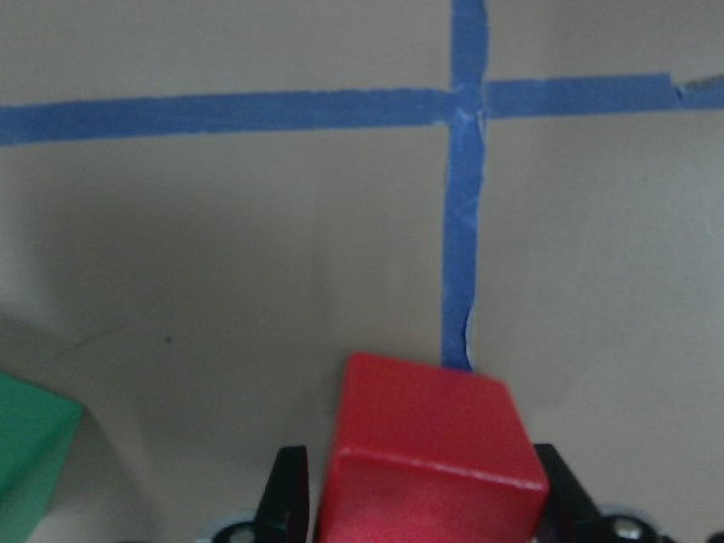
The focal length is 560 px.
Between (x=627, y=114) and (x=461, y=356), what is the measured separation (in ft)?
0.269

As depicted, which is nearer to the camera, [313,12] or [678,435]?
[313,12]

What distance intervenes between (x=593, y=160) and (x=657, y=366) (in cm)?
6.9

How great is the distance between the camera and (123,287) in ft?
0.526

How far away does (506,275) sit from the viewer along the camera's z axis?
16.2 cm

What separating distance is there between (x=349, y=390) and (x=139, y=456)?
0.076 meters

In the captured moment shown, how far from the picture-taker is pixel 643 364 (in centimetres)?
17.2

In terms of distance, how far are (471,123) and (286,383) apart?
9.3cm

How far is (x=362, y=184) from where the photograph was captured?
0.153 metres

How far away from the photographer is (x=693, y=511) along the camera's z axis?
188 millimetres

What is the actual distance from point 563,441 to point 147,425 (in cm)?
13.1

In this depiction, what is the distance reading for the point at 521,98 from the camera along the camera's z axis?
0.485 feet

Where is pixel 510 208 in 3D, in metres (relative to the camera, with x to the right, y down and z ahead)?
(0.042, -0.018, 0.156)

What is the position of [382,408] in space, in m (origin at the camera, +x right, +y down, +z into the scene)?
(0.005, 0.035, 0.142)

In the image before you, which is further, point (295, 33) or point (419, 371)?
point (419, 371)

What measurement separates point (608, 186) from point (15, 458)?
17.1 centimetres

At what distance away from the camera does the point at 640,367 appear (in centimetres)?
17.2

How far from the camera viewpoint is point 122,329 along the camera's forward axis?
0.537ft

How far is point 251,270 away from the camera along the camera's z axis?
0.160 metres

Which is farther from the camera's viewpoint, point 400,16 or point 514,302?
point 514,302

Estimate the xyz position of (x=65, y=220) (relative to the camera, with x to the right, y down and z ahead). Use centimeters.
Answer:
(-8.1, -1.4, 15.4)
